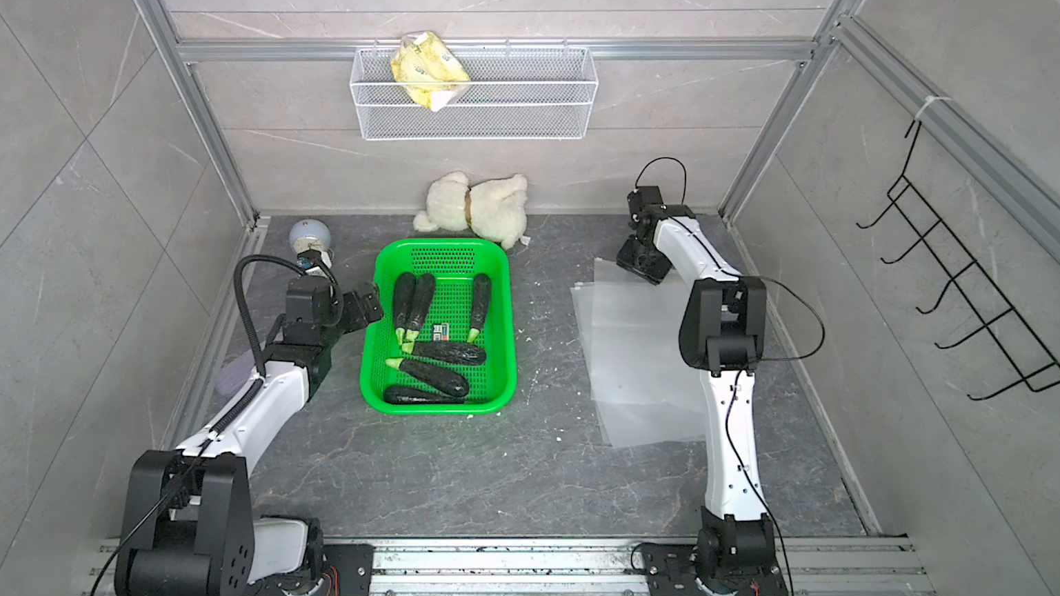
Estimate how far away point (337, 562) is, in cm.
75.6
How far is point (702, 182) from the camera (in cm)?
120.6
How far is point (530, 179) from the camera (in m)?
1.168
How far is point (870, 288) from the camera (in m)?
0.863
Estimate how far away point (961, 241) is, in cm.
69.4
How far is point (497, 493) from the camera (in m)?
0.826
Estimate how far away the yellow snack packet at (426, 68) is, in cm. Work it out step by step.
Endpoints: (400, 42), (453, 94)
Physical size: about 12.8 cm
Size in the image = sqrt((453 - 400)^2 + (94 - 42)^2) = 74 px
Focal length: about 500 px
Depth = focal length * physical size / size in the image = 500 * 12.8 / 74 = 86.5 cm
